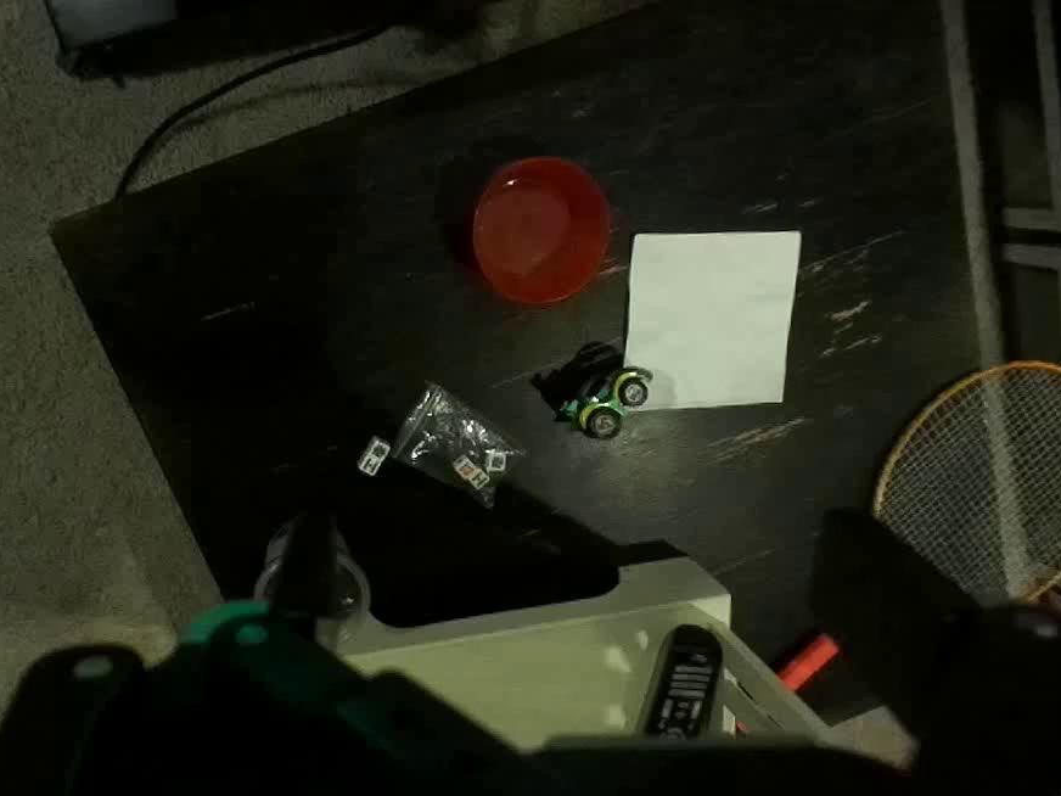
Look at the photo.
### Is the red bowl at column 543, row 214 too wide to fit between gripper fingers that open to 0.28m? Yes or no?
no

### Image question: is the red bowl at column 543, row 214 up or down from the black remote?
up

